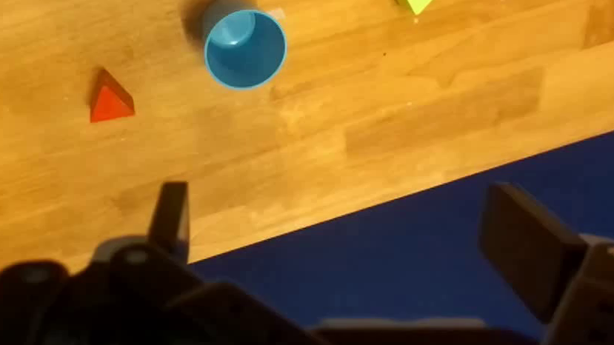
Along the viewing direction, how far away is the blue cup at 243,52 in cm? Number only.
56.9
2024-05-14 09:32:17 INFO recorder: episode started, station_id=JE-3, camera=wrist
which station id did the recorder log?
The recorder logged station id JE-3.
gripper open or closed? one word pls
Open
how far away is the red triangular block at 112,100 from the camera in this shot
Give it in cm. Number only.
52.6
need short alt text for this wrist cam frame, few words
Gripper above objects on a wooden surface
Tell me how far into the scene the surface at 332,54 sits, measured from the camera. Give it in cm. Number only.
61.7
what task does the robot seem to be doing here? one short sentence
It looks like a tabletop pick-and-place task, though nothing has been grasped yet.
